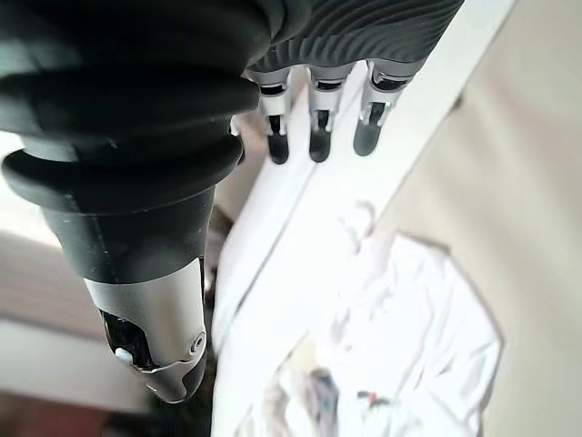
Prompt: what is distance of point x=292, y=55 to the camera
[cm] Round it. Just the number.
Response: 9

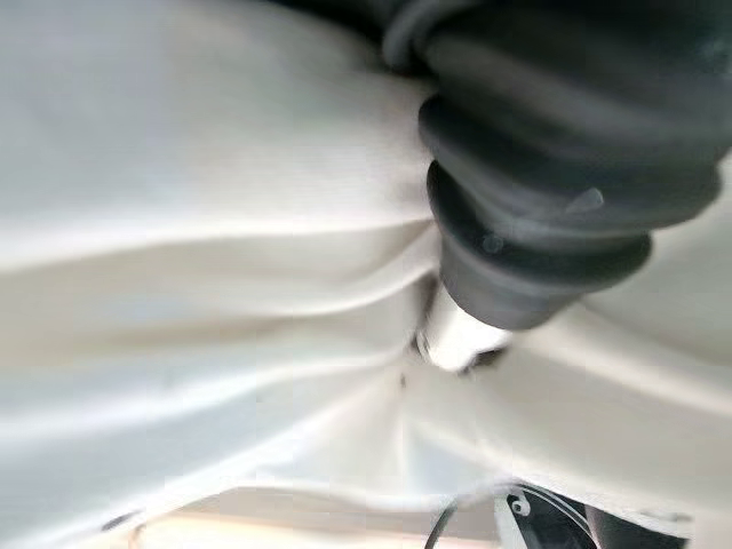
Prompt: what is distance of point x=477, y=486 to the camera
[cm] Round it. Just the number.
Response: 11

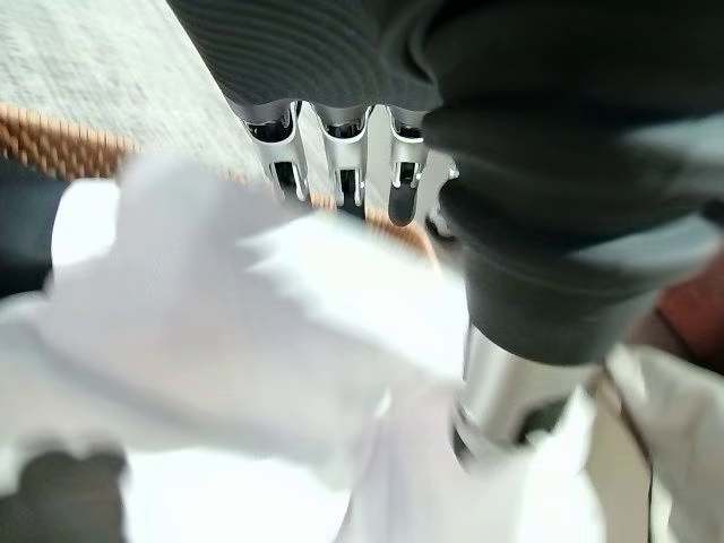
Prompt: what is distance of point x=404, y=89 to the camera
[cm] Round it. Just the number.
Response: 7

